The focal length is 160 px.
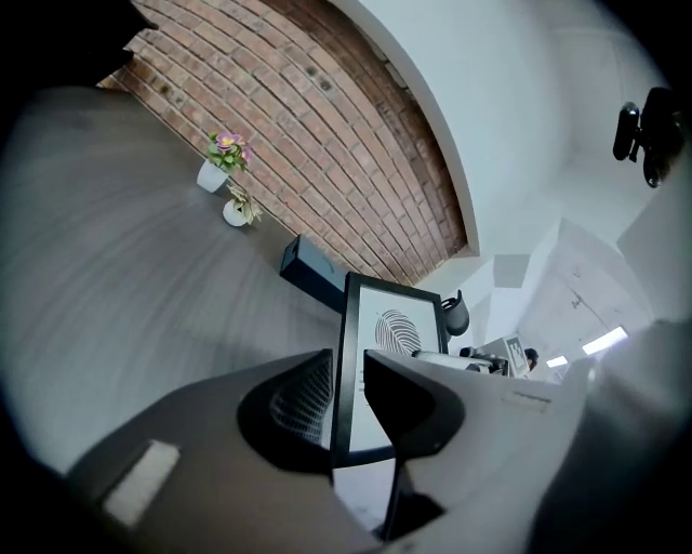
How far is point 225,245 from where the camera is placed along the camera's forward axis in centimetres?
26.9

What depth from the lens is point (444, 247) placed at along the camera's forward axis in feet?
2.84

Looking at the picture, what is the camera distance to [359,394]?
0.464 feet

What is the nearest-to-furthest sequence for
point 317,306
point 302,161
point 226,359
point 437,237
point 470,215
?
point 226,359 → point 317,306 → point 302,161 → point 470,215 → point 437,237

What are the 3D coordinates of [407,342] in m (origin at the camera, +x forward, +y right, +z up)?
(0.180, 0.070, -0.082)

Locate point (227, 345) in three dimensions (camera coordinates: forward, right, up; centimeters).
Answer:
(16.5, -14.9, -9.0)

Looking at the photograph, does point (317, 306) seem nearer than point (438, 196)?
Yes

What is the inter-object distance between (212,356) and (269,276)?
8.18 inches

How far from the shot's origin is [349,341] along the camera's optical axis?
16.0cm

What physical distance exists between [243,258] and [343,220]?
42.9cm

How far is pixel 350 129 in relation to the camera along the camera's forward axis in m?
0.44

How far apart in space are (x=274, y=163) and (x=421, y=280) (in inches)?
38.32

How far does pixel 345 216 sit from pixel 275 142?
1.198 feet

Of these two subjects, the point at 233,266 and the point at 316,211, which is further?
the point at 316,211

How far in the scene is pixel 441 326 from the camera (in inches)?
8.01

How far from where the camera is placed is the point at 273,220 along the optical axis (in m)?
0.53

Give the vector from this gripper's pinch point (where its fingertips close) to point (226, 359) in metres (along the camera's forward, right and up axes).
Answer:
(0.043, -0.151, -0.049)

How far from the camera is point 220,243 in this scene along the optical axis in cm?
25.7

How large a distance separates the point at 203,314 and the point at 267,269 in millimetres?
184

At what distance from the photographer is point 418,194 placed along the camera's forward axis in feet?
2.10

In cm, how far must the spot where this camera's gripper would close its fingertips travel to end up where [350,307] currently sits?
6.6

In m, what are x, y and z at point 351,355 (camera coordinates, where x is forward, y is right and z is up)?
(0.156, 0.004, -0.084)

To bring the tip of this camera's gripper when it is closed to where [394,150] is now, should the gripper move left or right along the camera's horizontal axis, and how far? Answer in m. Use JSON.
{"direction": "right", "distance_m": 0.163}

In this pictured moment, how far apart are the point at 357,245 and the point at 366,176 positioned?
0.938 ft

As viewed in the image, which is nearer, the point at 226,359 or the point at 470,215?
the point at 226,359

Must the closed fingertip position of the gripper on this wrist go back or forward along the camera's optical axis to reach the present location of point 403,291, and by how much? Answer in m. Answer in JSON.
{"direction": "forward", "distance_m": 0.096}

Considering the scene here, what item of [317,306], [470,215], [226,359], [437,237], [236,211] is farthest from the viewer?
[437,237]
